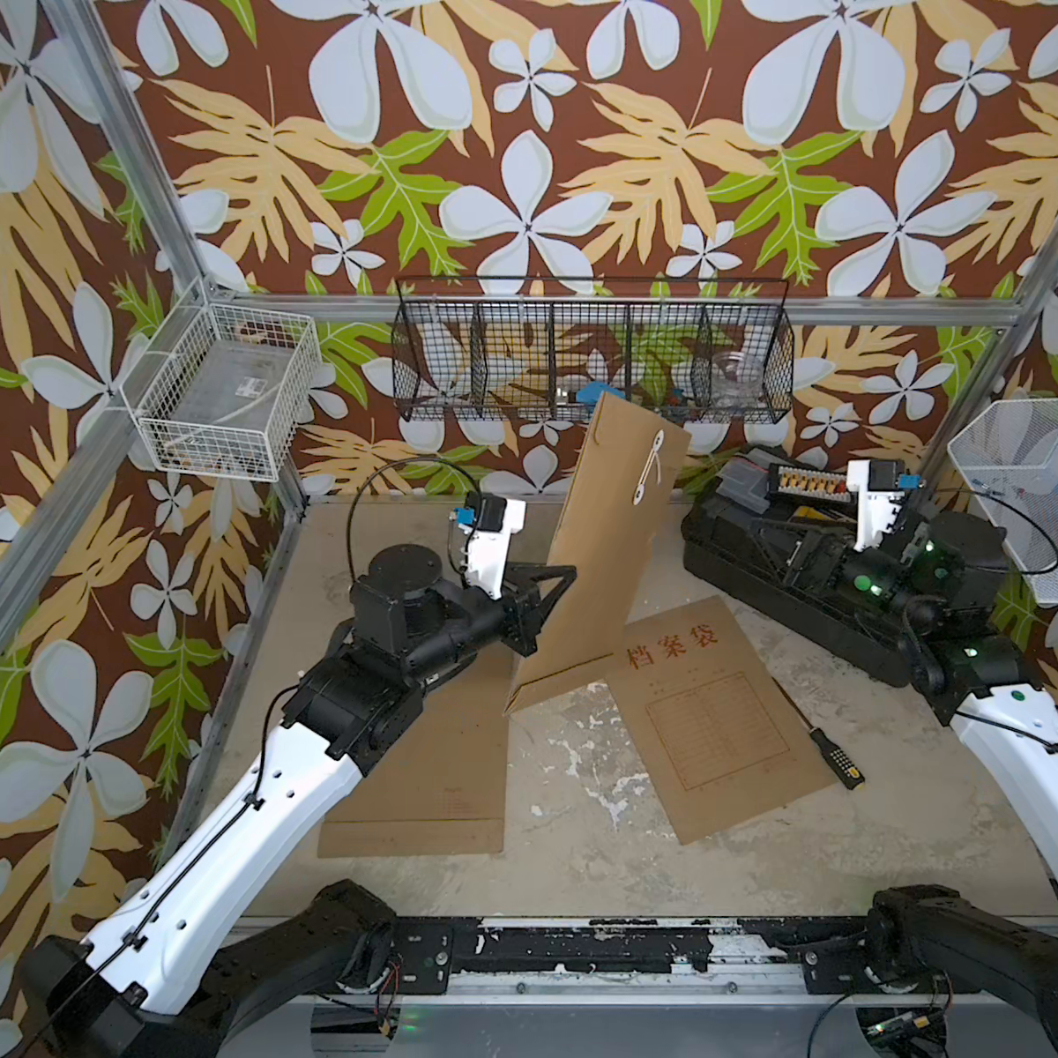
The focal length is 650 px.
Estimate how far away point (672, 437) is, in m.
0.705
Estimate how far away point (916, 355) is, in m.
1.031
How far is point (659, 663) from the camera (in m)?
1.008
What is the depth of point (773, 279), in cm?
92.2
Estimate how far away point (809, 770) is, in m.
0.902
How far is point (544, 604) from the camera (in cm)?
63.6
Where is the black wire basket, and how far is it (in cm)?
(555, 348), 98.5 cm
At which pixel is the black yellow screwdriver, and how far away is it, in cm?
(852, 776), 86.9 cm
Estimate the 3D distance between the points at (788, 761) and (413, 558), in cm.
64.8
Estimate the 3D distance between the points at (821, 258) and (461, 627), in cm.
74.4
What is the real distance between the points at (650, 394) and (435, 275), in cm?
39.3
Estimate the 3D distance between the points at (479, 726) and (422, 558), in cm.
48.9
